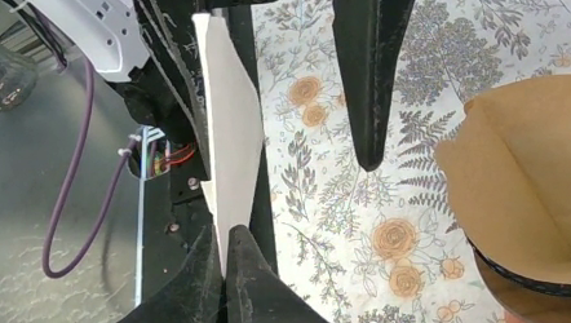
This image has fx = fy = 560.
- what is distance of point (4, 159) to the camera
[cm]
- 83 cm
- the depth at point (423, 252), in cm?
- 50 cm
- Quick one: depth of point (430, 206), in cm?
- 52 cm
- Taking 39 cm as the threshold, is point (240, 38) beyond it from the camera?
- Yes
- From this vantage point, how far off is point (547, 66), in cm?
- 54 cm
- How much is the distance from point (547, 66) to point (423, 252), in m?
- 0.21 m
